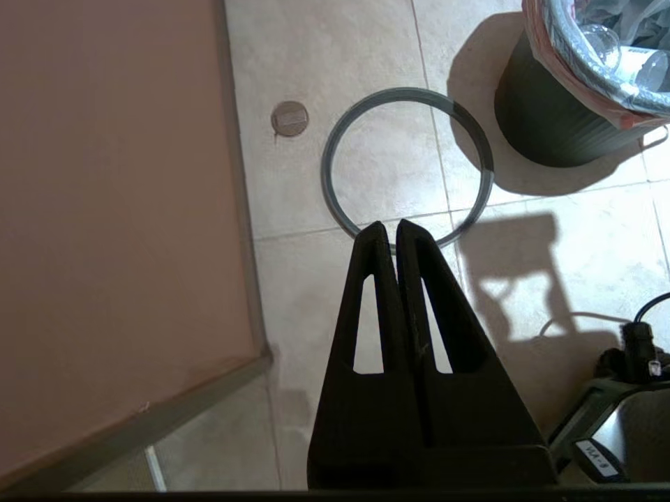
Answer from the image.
| the bin at (547, 118) range from camera | 56.7 cm |
| pixel (116, 127) range from camera | 36.4 cm |
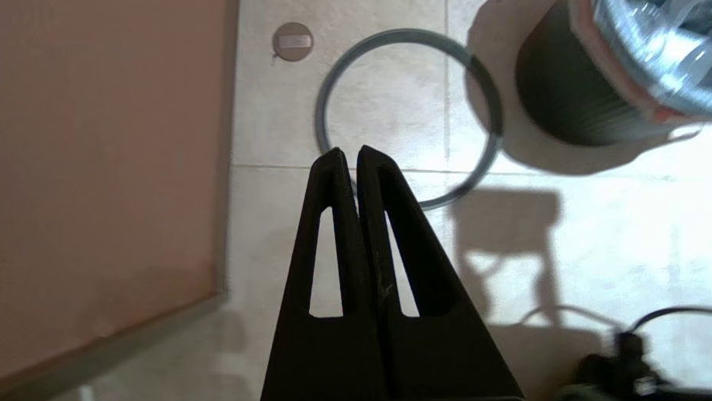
| the bin at (566, 98) range from camera | 63.1 cm |
| pixel (648, 385) range from camera | 50.2 cm |
